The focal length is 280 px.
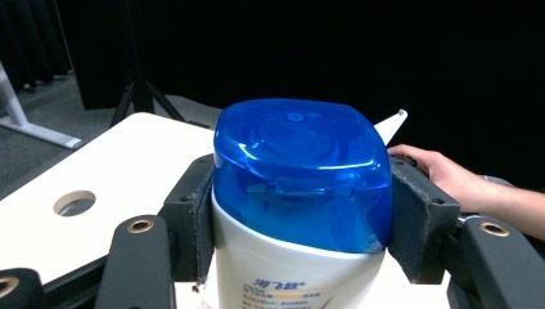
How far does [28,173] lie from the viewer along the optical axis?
49.16 inches

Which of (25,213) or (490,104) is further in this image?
(490,104)

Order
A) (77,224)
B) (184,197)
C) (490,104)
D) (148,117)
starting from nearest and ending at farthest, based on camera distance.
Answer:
(184,197) < (77,224) < (148,117) < (490,104)

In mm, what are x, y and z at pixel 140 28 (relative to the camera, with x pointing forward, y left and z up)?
(1257, 593, 568)

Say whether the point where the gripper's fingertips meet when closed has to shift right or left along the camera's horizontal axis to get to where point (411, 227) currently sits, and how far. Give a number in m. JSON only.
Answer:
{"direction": "right", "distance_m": 0.028}

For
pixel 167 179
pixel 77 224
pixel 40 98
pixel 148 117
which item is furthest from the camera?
pixel 40 98

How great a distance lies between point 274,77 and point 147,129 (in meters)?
0.81

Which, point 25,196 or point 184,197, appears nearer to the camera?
point 184,197

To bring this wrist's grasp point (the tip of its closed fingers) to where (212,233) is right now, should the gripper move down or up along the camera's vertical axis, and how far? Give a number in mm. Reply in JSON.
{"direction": "down", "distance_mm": 18}

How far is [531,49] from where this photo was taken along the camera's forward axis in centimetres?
92.0

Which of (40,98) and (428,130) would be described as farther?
(40,98)

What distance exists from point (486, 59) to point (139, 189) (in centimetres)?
115.7

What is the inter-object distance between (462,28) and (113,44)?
4.779 feet

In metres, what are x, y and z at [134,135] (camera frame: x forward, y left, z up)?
(0.508, 0.251, 0.033)

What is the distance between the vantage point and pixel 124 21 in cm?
119.1

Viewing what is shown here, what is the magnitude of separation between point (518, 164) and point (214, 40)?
1.42m

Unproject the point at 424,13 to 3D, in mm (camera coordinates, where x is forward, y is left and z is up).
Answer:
(941, -524, 478)

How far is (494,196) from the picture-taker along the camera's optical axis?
1.138ft

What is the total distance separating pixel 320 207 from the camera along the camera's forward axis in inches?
2.75

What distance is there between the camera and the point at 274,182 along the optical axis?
0.225 ft

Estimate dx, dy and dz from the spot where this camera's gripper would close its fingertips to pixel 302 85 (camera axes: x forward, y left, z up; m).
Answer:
(1.106, -0.127, 0.305)

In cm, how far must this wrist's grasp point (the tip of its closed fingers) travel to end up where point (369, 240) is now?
4.3

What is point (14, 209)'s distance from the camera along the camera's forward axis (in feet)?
1.17

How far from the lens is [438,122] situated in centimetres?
112.6

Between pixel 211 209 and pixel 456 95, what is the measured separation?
1229mm

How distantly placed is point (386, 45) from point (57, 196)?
107.6cm

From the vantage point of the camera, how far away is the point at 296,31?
1108mm
